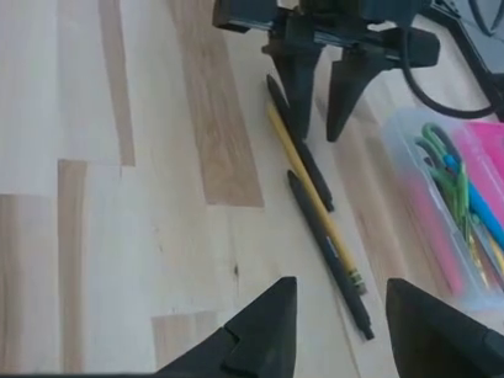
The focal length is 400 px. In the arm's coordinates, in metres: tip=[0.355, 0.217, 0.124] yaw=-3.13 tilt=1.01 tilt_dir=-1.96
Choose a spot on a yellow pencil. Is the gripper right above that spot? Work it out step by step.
Yellow pencil: at (346, 259)
Spot straight below the gripper: (182, 374)
Gap right in the picture ≈ 0.116 m
Gap up in the picture ≈ 0.098 m
Picture right, in the arm's axes = (cos(yaw), sin(yaw)) = (cos(-3.13), sin(-3.13)) = (-1.000, -0.012)
Picture up, in the arm's axes = (-sin(yaw), cos(yaw)) = (0.012, -1.000)
Move = gap right × picture right + gap up × picture up = 0.116 × (-1.000, -0.012) + 0.098 × (0.012, -1.000) = (-0.115, -0.099) m
Goal = tip + move = (0.355, 0.217) + (-0.115, -0.099) = (0.240, 0.118) m
Length of the move = √((-0.115)² + (-0.099)²) = 0.152 m
Lined up (within 0.02 m)? 0.152 ≥ 0.02, so no
